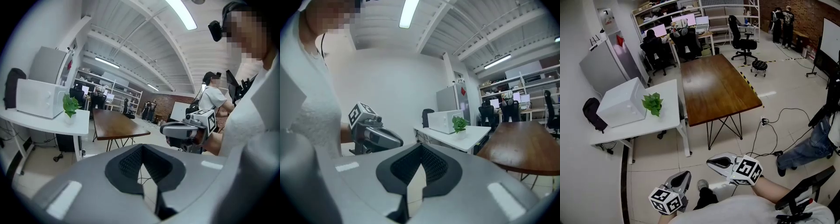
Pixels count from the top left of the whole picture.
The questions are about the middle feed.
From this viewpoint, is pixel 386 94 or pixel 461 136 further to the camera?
pixel 386 94

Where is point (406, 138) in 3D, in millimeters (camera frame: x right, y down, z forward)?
(-284, 548, 1438)

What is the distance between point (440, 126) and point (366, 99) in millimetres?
1419

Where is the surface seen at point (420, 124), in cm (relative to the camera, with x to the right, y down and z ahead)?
(0.9, 28.0, 157.0)

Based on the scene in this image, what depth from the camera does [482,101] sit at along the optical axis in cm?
268.9

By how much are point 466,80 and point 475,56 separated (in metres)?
1.253

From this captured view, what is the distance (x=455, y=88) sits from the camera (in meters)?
1.235

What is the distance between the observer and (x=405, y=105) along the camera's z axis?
1492 mm

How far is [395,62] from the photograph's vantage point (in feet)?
4.815

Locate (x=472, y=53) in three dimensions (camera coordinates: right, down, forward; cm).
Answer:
(168.6, -191.8, 158.5)

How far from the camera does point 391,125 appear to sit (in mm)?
1357

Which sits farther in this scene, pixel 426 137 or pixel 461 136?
pixel 426 137

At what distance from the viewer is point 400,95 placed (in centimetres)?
146.4

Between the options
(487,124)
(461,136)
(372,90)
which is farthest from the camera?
(487,124)

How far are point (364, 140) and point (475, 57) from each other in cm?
376.1

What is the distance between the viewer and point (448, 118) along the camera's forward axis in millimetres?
737

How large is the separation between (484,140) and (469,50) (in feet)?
8.653

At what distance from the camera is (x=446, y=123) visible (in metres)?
0.758

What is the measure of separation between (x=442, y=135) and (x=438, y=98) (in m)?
1.063

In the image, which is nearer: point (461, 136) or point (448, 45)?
point (461, 136)

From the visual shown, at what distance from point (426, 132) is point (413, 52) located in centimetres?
212.8

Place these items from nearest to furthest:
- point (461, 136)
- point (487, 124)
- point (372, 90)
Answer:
point (461, 136) < point (372, 90) < point (487, 124)

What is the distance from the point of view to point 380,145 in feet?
0.473
